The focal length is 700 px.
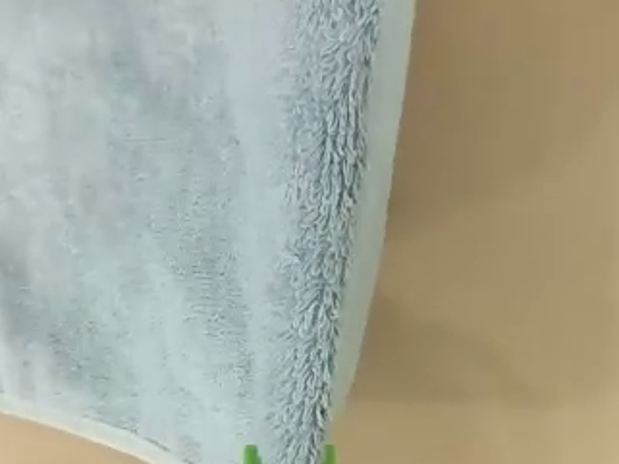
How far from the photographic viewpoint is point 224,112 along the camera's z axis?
0.204 meters

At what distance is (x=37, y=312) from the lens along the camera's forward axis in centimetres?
23.2

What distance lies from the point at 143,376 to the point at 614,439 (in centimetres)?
16.1

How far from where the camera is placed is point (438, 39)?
19.1cm

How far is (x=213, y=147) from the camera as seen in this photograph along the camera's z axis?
20.7 centimetres

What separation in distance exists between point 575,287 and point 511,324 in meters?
0.023

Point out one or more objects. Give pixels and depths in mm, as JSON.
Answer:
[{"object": "tan table", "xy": [604, 212], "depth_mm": 194}, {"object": "pale blue towel", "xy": [45, 158], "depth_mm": 218}]

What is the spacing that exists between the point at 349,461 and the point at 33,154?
0.147 m

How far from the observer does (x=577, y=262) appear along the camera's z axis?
199mm

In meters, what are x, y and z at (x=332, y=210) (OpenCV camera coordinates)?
(0.004, -0.004, 0.127)

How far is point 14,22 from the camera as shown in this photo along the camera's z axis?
8.18 inches

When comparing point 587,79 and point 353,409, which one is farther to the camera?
point 353,409

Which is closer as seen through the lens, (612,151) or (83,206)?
(612,151)

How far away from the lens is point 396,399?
0.717 feet

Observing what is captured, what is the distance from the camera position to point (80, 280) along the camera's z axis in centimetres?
22.6

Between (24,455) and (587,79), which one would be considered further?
(24,455)

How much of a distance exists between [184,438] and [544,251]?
135mm

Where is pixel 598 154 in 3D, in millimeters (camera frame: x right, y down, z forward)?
(83, -24, 190)
